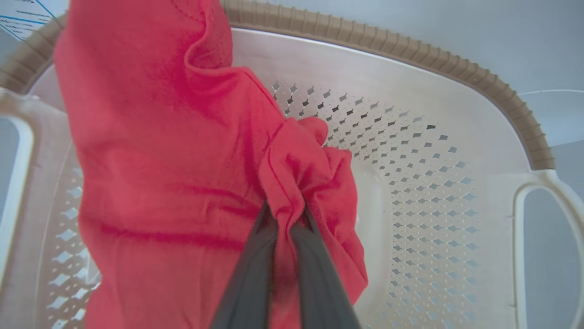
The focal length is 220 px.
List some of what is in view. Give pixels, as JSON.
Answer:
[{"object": "plain red garment", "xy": [173, 160]}]

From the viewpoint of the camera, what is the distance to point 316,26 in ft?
0.377
